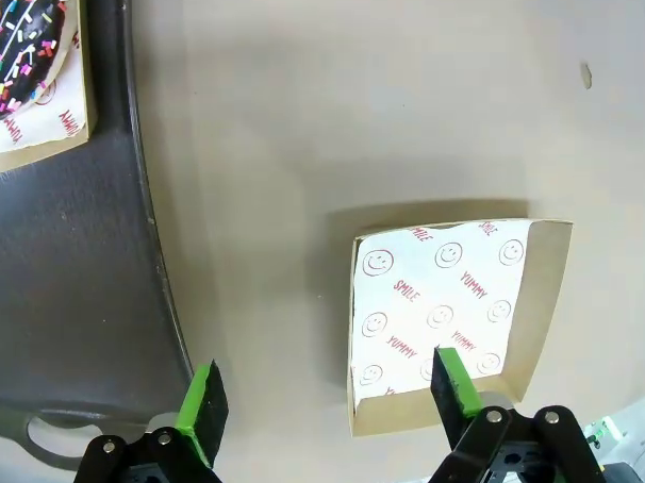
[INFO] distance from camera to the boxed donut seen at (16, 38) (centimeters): 11
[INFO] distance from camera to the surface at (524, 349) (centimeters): 25
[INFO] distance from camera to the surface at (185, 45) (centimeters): 16
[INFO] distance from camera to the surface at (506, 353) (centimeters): 26
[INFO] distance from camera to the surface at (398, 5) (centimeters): 16
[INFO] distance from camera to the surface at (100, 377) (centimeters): 23
